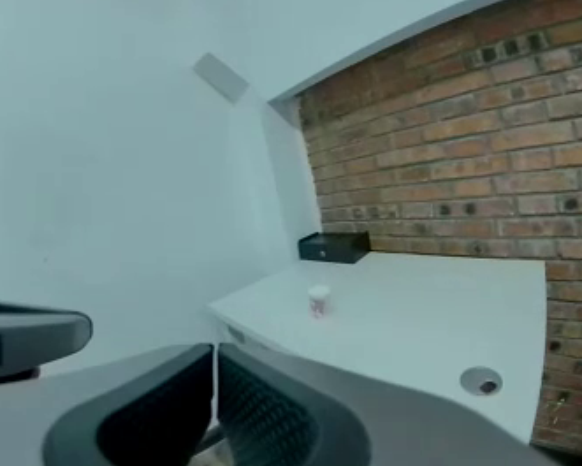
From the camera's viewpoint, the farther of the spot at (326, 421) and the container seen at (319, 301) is the container seen at (319, 301).
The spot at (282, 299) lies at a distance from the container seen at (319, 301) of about 18.3 cm.
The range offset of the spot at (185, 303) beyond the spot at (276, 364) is 82.3 cm.
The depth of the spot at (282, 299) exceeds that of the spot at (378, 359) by 30.4 cm.
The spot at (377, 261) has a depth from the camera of 93.2 cm.
